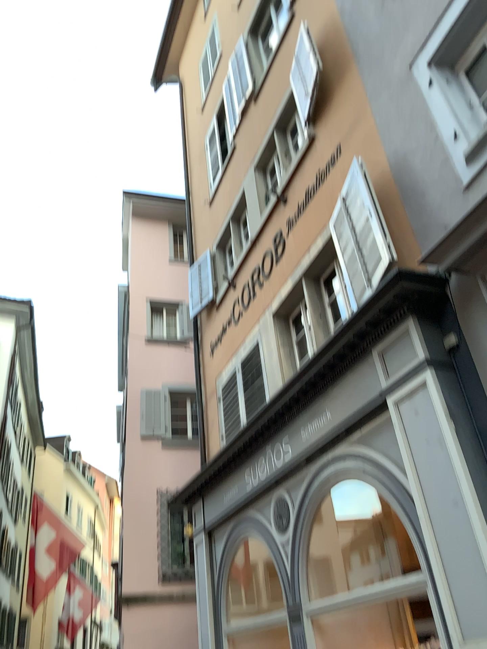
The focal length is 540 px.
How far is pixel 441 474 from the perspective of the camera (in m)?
3.46

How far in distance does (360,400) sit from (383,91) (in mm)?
2727

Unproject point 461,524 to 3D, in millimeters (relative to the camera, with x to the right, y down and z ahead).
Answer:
(1340, 1265, 3301)

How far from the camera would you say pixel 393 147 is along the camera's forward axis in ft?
15.1

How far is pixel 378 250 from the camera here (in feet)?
14.8

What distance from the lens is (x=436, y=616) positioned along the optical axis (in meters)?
3.41

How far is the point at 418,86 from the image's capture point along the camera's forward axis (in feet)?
14.5

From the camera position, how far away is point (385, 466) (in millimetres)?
4168

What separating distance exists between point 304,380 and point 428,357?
1325mm

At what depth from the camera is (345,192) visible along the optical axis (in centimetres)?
473

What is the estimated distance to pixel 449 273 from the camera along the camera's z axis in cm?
376

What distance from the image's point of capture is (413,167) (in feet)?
14.4

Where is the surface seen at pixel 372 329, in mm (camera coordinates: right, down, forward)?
(1024, 92, 4238)

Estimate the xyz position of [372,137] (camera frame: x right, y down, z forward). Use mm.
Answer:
(1167, -1619, 4828)
